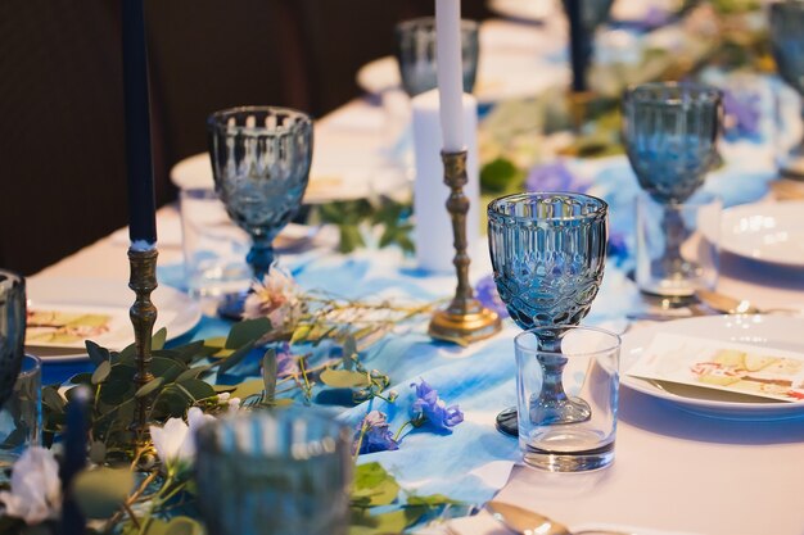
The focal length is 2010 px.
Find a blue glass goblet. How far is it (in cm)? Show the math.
Location: (547, 280)
Edges: (547, 193), (547, 421)
Size in pixels = 421 - 193 = 228 px
Real size: about 15.8 cm
Distance from the camera = focal length * real size / size in pixels = 2010 * 15.8 / 228 = 139.3 cm
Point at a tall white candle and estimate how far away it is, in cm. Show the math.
Location: (437, 187)
Edges: (437, 91), (442, 272)
Size in pixels = sqrt((442 - 437)^2 + (272 - 91)^2) = 181 px
Real size: about 15.8 cm
Distance from the camera = focal length * real size / size in pixels = 2010 * 15.8 / 181 = 175.5 cm
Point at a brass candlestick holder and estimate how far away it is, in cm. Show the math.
Location: (141, 330)
Edges: (141, 250), (141, 443)
Size in pixels = 443 - 250 = 193 px
Real size: about 12.9 cm
Distance from the camera = focal length * real size / size in pixels = 2010 * 12.9 / 193 = 134.3 cm
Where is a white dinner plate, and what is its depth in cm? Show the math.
Location: (317, 184)
Edges: (171, 173), (407, 186)
Size in pixels = sqrt((407 - 171)^2 + (186 - 173)^2) = 236 px
Real size: about 23.1 cm
Distance from the camera = focal length * real size / size in pixels = 2010 * 23.1 / 236 = 196.7 cm
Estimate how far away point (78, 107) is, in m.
2.240
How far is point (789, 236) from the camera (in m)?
1.779
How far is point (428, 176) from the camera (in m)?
1.751
